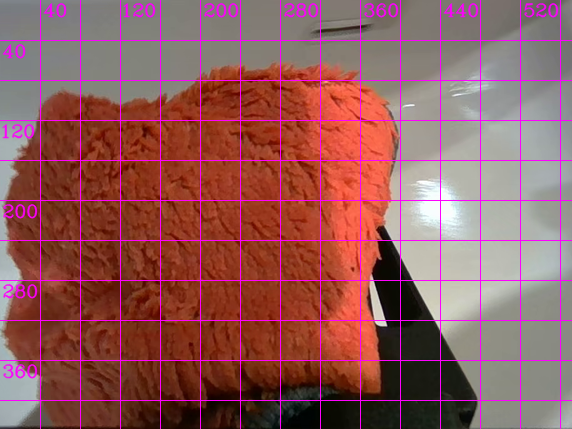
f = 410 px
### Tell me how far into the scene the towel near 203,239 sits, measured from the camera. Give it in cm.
7.4 centimeters

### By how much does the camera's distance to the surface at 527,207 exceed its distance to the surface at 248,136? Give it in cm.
37.0 centimeters

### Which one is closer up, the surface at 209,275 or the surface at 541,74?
the surface at 209,275

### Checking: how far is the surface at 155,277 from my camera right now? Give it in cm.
7.3 centimeters

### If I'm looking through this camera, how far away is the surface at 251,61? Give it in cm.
30.5 centimeters

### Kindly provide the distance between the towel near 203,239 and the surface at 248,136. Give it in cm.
2.2 centimeters

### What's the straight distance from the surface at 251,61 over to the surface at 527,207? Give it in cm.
34.7 centimeters

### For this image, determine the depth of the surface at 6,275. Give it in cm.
22.5 centimeters

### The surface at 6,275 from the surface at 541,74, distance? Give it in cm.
52.1 centimeters

